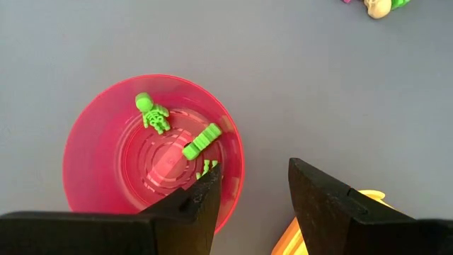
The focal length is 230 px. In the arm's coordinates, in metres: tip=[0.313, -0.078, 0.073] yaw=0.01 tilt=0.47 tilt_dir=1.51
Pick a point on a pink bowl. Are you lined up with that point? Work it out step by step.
Pink bowl: pixel (92, 153)
Spot straight below the gripper: (242, 167)
Error right in the picture ~ -0.106 m
Error up in the picture ~ 0.009 m
Picture right, in the arm's axes = (cos(yaw), sin(yaw)) = (cos(0.01), sin(0.01)) = (1.000, 0.010)
Picture up, in the arm's axes = (-sin(yaw), cos(yaw)) = (-0.010, 1.000)
Move = error right * picture right + error up * picture up = -0.106 * (1.000, 0.010) + 0.009 * (-0.010, 1.000) = (-0.106, 0.008) m
Goal = tip + move = (0.313, -0.078) + (-0.106, 0.008) = (0.207, -0.070) m
Length of the move = sqrt((-0.106)**2 + 0.008**2) = 0.106 m
Lined up (within 0.02 m)? 0.106 >= 0.02, so no
